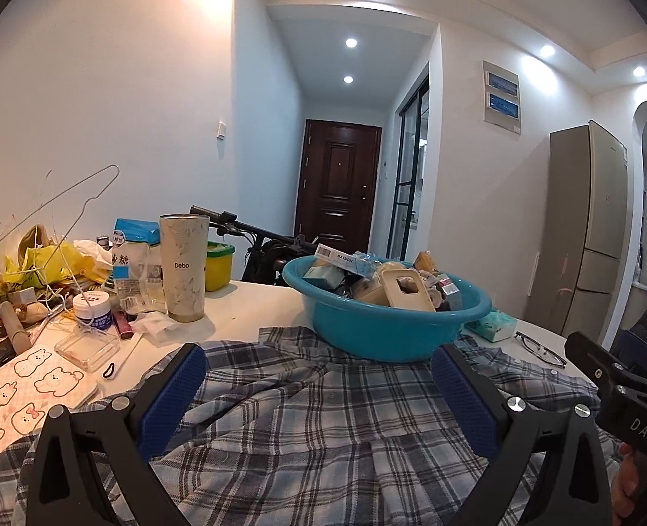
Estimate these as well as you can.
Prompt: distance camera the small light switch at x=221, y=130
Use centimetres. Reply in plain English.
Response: Its depth is about 125.2 cm.

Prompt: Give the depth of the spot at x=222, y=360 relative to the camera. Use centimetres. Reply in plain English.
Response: Maybe 29.6 cm.

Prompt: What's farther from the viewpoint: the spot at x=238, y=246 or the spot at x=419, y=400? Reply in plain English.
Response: It would be the spot at x=238, y=246.

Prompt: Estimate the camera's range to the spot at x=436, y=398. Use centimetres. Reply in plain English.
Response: Roughly 27.7 cm.

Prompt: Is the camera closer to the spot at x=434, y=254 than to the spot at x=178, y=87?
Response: no

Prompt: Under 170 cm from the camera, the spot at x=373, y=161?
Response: no

